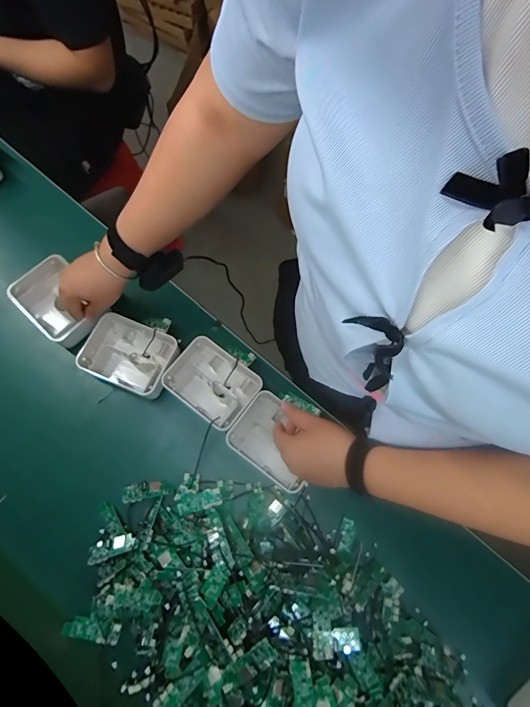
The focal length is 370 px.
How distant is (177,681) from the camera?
16.51 inches

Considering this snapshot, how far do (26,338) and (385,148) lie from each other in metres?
0.61

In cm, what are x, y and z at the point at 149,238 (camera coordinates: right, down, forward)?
(-14.1, -14.1, 45.2)

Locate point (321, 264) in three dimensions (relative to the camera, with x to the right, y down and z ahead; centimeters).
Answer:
(4.0, -6.2, 25.9)

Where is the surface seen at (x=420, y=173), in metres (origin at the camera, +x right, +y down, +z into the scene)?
(0.075, -0.087, 0.177)

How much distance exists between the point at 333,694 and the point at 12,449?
1.721ft

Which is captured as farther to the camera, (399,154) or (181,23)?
(181,23)

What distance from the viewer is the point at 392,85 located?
0.18m

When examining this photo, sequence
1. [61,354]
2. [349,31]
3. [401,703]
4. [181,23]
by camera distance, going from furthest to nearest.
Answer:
1. [181,23]
2. [61,354]
3. [401,703]
4. [349,31]

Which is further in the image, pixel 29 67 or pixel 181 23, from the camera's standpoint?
pixel 181 23

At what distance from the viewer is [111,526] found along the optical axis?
50.6cm

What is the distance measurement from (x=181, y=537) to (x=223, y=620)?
0.11m

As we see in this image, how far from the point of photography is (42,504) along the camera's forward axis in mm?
508

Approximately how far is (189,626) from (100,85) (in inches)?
36.96

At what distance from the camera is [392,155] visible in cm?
18.5

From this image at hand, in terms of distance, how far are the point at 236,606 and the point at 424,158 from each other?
50.5 cm

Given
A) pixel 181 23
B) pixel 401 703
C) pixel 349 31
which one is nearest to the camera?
pixel 349 31

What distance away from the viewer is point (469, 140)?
160 millimetres

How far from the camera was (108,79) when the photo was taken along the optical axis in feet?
2.41

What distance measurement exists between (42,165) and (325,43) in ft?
2.91

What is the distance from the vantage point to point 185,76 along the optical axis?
1206 mm

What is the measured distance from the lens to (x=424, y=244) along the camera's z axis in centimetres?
18.6

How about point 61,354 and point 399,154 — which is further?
point 61,354
